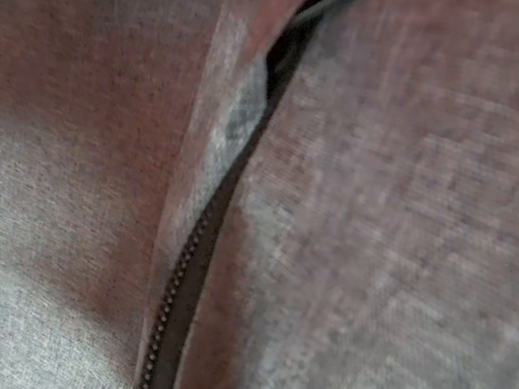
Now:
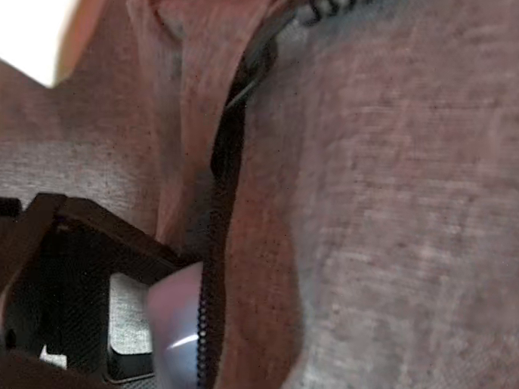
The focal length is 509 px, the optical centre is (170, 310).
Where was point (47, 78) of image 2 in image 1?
moved
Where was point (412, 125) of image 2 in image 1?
moved
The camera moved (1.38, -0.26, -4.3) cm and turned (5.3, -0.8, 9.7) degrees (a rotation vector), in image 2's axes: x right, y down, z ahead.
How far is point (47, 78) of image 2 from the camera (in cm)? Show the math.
Same point in image 1: it moved, so can't triangulate
Depth by eye ≈ 8.0 cm
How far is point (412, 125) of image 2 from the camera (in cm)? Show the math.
Same point in image 1: it moved, so can't triangulate
Depth by eye ≈ 7.7 cm
